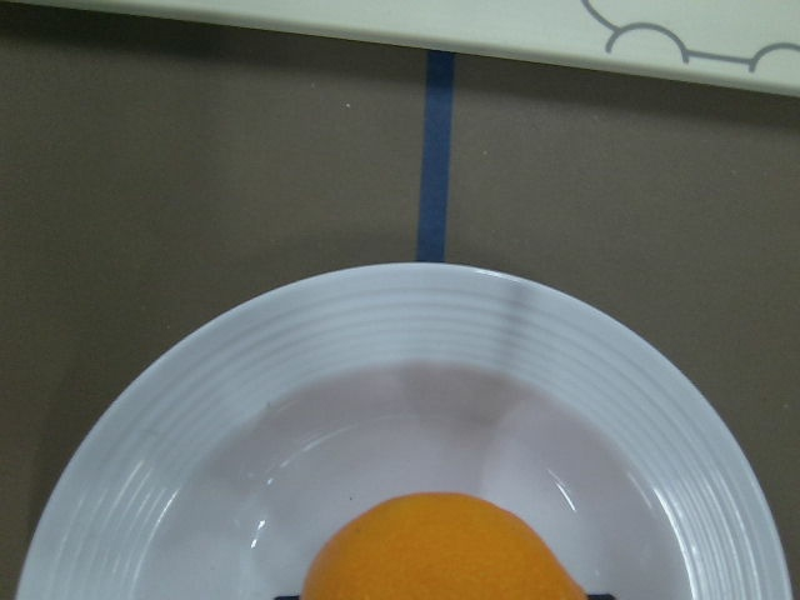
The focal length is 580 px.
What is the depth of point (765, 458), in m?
0.201
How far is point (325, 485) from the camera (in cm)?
18.8
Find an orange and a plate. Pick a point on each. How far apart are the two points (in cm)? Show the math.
Orange: at (423, 546), depth ≈ 14.6 cm
Plate: at (354, 388), depth ≈ 18.3 cm
Offset in the image plane ≈ 4.0 cm
Depth offset = 18.3 - 14.6 = 3.7 cm
Total distance = √(offset in the image plane² + depth offset²) = √(4.0² + 3.7²) = 5.4 cm
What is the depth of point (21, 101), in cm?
19.7
